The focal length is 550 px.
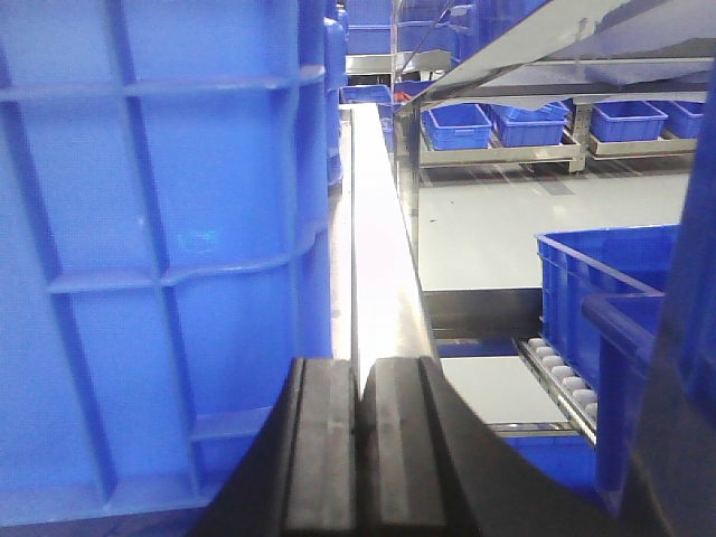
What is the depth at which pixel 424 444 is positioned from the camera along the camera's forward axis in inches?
3.49

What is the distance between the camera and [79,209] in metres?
0.17

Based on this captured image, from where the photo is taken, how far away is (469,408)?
0.10 metres

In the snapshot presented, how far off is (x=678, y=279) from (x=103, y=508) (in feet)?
0.75

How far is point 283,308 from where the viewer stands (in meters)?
0.19

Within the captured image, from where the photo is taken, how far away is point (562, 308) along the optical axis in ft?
2.35

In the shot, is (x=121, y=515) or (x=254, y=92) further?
(x=121, y=515)

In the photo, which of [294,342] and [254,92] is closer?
[254,92]

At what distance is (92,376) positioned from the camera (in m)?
0.18

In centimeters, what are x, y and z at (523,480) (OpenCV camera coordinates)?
(2.2, 3.1, 7.4)

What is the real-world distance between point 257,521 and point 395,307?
0.793 ft

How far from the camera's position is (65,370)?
0.581ft

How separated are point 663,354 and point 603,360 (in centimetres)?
20.6

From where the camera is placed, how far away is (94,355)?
18.3 cm

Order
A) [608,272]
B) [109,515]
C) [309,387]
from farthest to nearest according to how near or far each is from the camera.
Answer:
[608,272], [109,515], [309,387]

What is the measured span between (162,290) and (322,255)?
2.39 inches

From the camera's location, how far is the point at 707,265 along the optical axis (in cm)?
19.5

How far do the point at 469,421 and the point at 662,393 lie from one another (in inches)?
7.16

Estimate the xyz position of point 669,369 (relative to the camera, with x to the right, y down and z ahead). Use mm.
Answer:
(128, 49, 225)

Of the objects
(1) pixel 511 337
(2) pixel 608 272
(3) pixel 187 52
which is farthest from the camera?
(1) pixel 511 337

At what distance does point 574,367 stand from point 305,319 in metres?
0.62

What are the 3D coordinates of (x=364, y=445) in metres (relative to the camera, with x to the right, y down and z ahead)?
(0.002, 0.032, 0.089)
